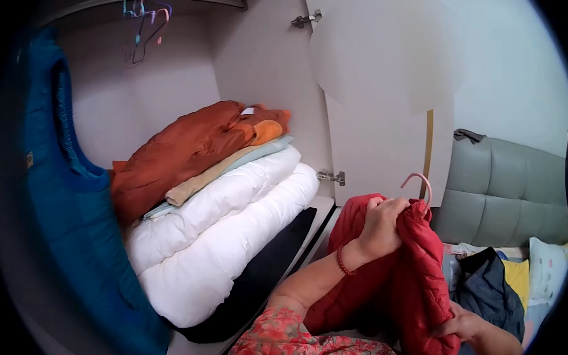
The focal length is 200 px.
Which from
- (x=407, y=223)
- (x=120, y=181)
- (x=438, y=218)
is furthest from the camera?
(x=438, y=218)

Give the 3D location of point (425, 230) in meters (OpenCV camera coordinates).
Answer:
(0.197, 0.075, 0.212)

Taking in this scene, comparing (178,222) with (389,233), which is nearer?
(389,233)

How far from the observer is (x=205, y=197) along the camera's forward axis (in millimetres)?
438

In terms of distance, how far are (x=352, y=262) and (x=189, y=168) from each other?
1.289 feet

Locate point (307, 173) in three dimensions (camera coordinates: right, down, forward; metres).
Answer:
(0.090, -0.017, 0.752)

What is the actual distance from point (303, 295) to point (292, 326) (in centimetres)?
9.1

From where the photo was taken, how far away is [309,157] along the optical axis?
29.99 inches

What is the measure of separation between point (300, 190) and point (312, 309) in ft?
1.338

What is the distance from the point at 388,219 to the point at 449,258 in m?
0.891

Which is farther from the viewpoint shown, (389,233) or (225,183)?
(225,183)

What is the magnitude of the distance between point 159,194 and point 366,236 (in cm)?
44.4

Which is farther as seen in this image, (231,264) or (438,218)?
(438,218)

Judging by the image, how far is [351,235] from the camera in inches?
16.64

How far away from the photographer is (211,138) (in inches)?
18.11

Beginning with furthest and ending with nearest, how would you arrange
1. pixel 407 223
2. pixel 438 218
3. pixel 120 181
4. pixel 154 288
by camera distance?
pixel 438 218, pixel 120 181, pixel 154 288, pixel 407 223

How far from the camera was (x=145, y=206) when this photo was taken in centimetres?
37.3

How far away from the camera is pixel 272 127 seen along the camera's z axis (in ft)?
2.068

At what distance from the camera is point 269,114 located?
62.1 cm

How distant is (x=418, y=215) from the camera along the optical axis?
0.730 ft

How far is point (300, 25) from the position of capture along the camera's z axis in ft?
1.673

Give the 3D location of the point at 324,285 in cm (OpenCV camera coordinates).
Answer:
(7.4, 20.0, 31.6)

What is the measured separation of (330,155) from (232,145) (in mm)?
371
